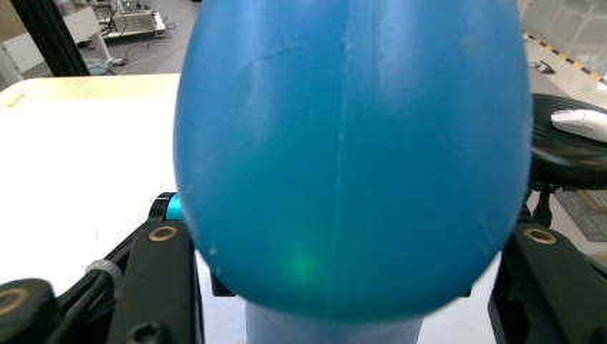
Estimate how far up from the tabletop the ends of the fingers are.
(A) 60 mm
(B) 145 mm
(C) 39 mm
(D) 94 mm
D
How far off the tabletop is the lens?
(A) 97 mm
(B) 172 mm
B
